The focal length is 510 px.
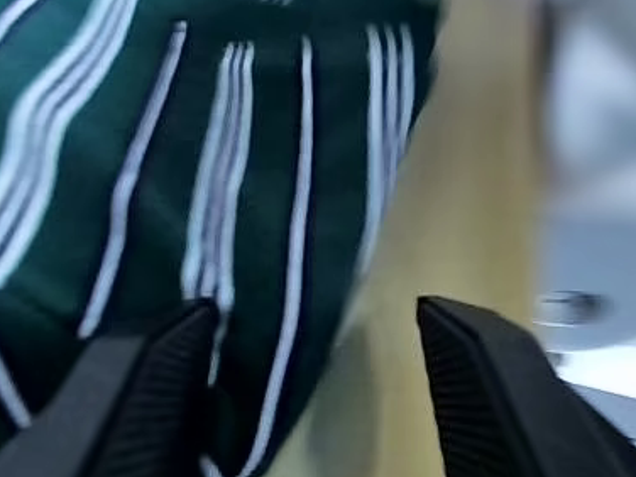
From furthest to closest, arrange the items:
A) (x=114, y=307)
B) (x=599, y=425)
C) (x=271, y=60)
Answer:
(x=271, y=60) → (x=114, y=307) → (x=599, y=425)

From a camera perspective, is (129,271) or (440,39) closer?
(129,271)

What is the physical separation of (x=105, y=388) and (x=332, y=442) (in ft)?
0.177

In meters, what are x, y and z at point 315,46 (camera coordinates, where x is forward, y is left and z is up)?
(0.150, 0.001, 0.053)

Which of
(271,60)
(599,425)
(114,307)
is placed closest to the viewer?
(599,425)

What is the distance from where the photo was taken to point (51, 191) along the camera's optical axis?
10.7cm

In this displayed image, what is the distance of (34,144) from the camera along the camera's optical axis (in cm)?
11.2

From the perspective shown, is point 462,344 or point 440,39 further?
point 440,39

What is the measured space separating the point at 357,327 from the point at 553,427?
56mm

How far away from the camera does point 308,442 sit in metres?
0.099

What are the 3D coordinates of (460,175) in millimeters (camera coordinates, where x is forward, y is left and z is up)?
(144, -38, 17)

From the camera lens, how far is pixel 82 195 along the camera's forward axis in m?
0.108

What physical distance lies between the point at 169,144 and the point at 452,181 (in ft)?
0.243

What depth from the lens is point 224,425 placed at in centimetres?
9.4

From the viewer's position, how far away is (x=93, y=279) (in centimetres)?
9.8

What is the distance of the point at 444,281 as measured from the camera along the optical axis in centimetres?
12.5

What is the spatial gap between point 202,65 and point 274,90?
0.068 feet

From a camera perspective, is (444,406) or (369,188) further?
(369,188)

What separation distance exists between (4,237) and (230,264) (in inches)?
1.79

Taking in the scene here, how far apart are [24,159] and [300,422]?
8.2 centimetres

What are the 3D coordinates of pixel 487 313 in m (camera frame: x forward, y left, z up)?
(0.082, -0.026, -0.012)

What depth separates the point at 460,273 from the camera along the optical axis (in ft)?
0.418

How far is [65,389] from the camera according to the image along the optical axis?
2.41 inches
